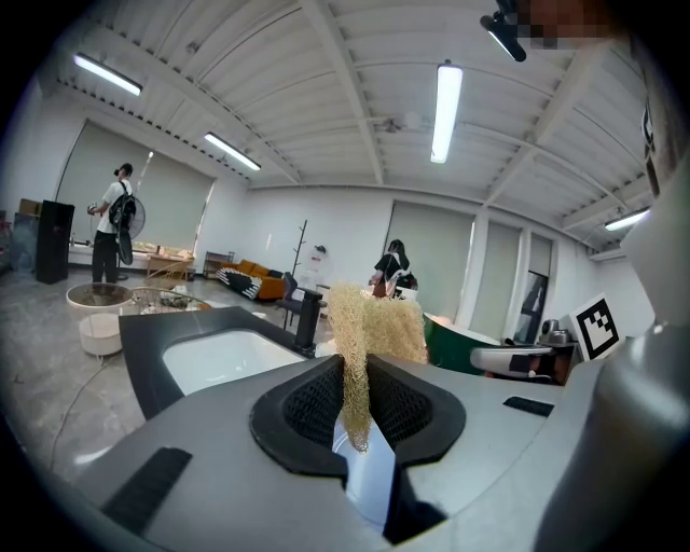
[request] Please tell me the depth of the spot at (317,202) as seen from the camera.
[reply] approx. 330.3 centimetres
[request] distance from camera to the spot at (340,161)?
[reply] approx. 258.8 centimetres
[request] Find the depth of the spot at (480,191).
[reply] approx. 223.0 centimetres
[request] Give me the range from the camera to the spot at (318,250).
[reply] approx. 306.1 centimetres
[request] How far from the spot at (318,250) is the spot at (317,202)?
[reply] approx. 113.5 centimetres
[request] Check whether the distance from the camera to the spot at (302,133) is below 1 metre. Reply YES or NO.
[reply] NO
